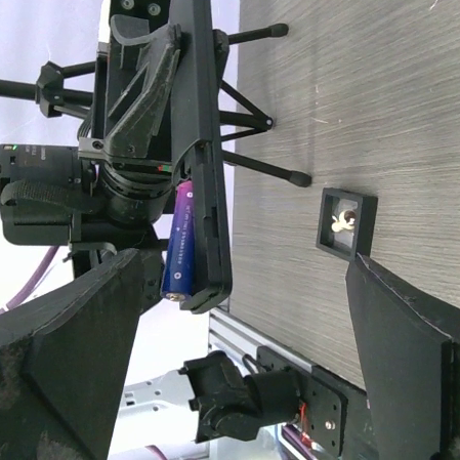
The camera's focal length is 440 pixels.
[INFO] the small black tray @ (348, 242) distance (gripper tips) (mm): 333
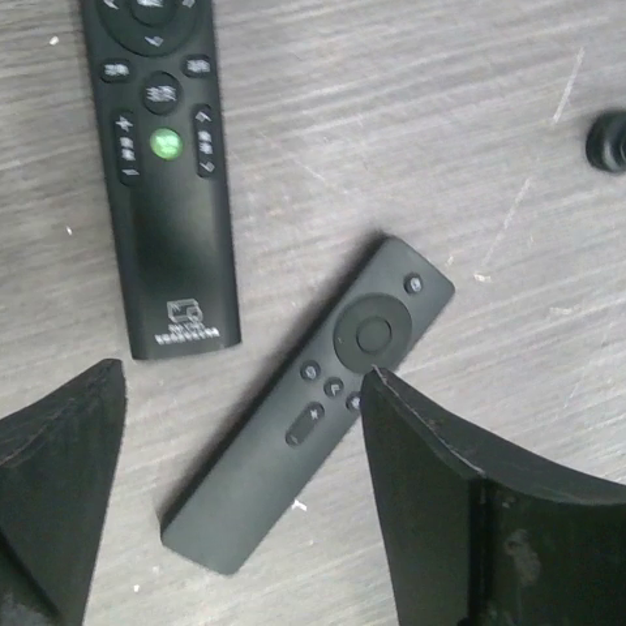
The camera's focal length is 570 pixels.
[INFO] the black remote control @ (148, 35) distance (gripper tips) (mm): 104
